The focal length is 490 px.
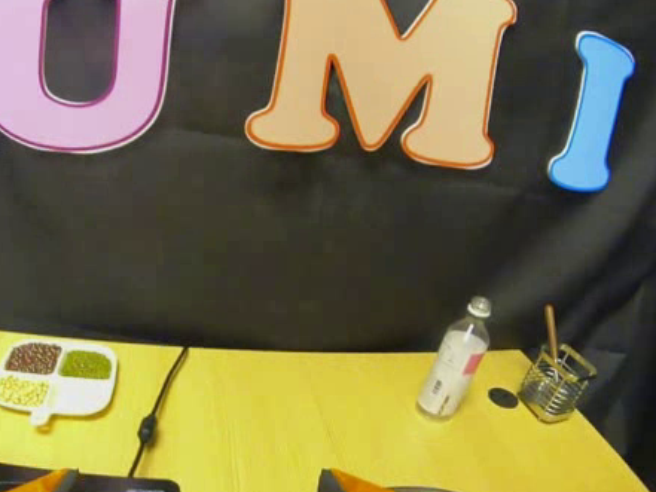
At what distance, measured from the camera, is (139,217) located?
1.813 feet

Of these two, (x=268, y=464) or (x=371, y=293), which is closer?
(x=268, y=464)

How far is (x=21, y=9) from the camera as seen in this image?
0.417 meters

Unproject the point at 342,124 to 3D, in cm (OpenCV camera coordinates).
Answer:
(2.3, -16.7, 56.1)

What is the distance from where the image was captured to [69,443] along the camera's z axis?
398mm

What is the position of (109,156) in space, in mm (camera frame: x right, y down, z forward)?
(-255, -126, 514)

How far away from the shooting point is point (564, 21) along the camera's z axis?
1.892ft

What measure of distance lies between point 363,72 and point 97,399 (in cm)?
53.6

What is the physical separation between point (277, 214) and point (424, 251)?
22.2 centimetres

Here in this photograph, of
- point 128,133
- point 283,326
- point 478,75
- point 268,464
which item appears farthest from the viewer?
point 283,326

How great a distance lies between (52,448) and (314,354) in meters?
0.395

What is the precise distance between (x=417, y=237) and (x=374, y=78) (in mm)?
249

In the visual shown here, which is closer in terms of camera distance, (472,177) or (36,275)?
(36,275)

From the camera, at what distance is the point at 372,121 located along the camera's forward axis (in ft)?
1.857

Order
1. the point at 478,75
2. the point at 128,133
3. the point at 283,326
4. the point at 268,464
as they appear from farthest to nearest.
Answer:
1. the point at 283,326
2. the point at 478,75
3. the point at 128,133
4. the point at 268,464

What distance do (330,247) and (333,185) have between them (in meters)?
0.095

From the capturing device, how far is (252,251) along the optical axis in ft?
1.984

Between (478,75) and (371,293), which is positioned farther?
(371,293)

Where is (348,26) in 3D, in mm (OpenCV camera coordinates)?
(40, -293, 510)

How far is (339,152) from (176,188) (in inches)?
8.12

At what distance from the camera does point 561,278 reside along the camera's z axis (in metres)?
0.760

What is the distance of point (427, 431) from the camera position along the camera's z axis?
21.94 inches

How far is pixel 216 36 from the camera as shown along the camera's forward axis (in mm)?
488
